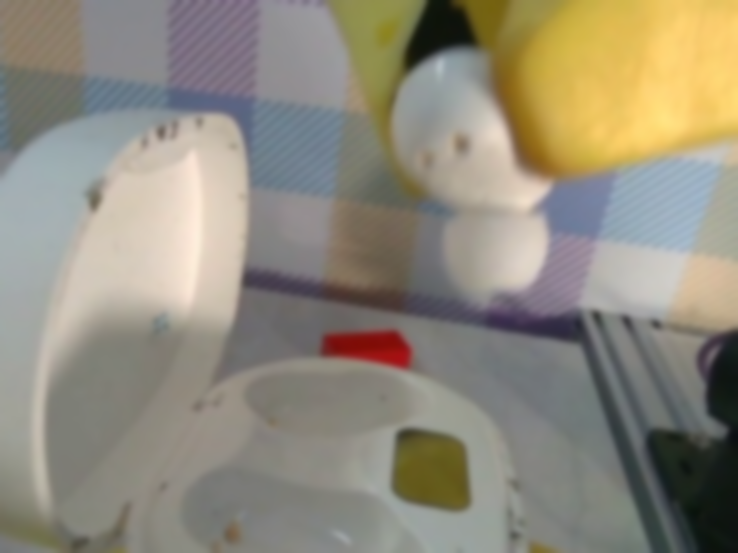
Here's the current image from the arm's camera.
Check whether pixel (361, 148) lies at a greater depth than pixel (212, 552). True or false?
true
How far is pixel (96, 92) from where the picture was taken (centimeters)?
67.9 cm
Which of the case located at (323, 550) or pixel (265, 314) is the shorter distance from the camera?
the case located at (323, 550)
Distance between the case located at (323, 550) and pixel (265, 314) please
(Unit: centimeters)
55.2 cm
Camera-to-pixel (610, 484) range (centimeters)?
45.2 cm
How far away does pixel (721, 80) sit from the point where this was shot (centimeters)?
6.9 cm
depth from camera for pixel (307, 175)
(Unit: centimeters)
68.9 cm
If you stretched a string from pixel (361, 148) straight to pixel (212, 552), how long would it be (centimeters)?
63.3 cm
